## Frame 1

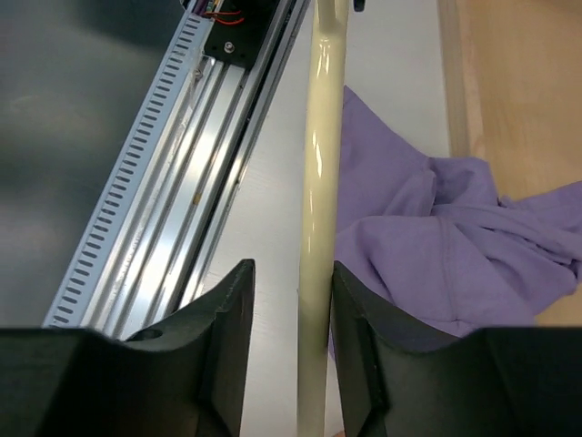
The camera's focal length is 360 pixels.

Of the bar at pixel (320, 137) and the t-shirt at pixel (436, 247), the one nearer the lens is the bar.
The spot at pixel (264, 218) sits 431 mm from the camera.
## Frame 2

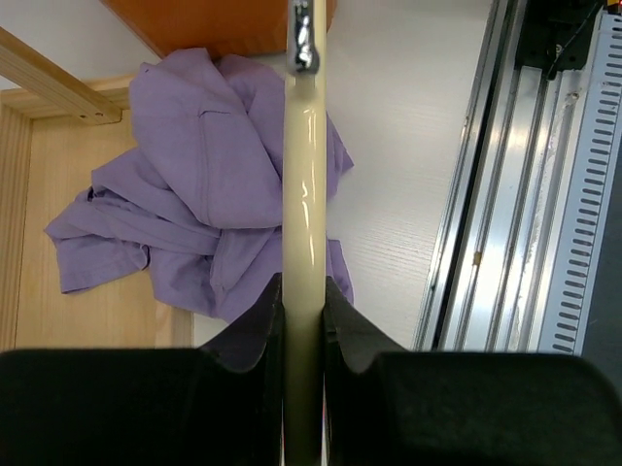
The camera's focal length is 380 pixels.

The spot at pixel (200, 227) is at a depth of 385 mm.
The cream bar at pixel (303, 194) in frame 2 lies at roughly 104 mm from the camera.
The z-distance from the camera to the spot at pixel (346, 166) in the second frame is 427 mm.
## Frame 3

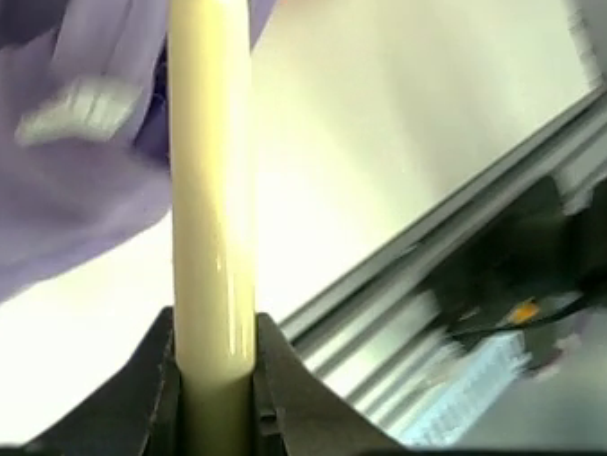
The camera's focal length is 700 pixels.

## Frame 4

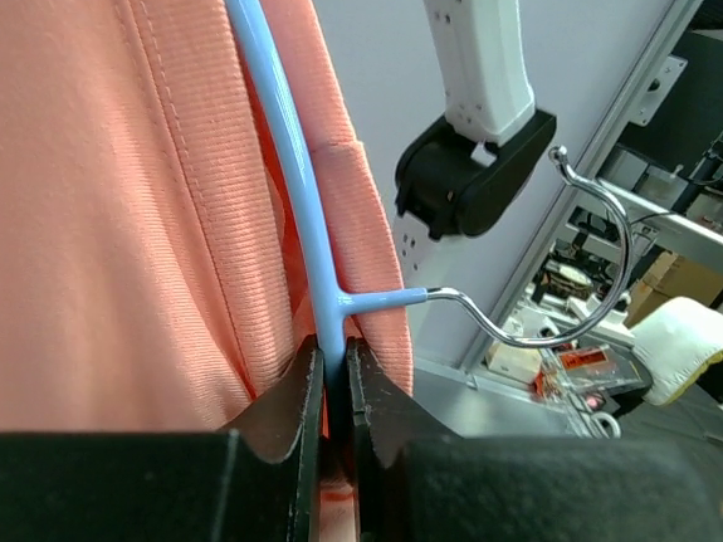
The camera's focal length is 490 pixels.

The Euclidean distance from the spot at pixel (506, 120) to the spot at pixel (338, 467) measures 366 mm.
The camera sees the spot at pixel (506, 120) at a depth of 418 mm.
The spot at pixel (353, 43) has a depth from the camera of 688 mm.
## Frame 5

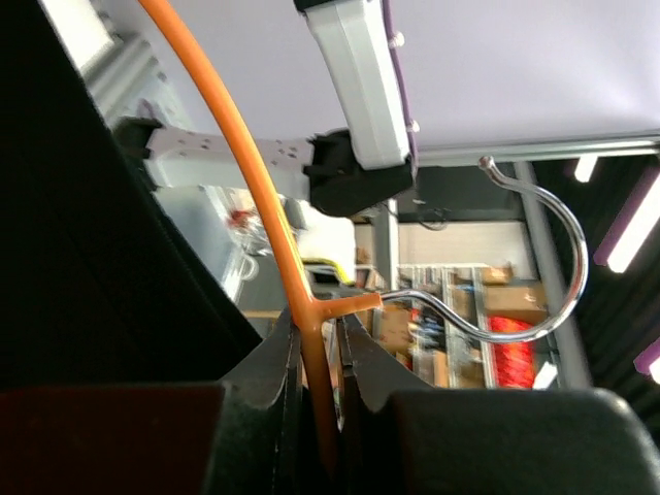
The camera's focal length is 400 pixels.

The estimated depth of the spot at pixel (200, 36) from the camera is 692 mm.
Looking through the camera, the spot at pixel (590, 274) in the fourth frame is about 1397 mm away.
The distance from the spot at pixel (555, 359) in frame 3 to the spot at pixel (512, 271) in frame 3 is 108 mm.
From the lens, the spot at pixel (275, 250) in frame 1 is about 423 mm away.
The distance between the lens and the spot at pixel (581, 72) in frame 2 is 409 mm.
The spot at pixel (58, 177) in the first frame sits 442 mm from the camera.
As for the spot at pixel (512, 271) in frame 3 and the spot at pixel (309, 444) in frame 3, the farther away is the spot at pixel (512, 271) in frame 3.
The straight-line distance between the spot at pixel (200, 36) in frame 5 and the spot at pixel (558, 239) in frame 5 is 4258 mm.
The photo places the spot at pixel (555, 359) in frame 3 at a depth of 611 mm.
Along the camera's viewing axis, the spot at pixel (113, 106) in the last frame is 635 mm out.
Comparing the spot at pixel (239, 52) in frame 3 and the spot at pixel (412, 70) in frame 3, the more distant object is the spot at pixel (412, 70) in frame 3.
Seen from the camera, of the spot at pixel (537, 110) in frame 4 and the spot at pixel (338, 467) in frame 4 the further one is the spot at pixel (537, 110) in frame 4.
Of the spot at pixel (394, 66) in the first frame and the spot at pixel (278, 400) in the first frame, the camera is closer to the spot at pixel (278, 400) in the first frame.
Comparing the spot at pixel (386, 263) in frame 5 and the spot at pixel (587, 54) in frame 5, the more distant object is the spot at pixel (386, 263) in frame 5.
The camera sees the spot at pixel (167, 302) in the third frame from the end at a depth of 384 mm.
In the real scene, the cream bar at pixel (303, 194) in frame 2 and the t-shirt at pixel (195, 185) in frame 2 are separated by 276 mm, point to point.
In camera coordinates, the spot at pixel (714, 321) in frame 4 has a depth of 1819 mm.
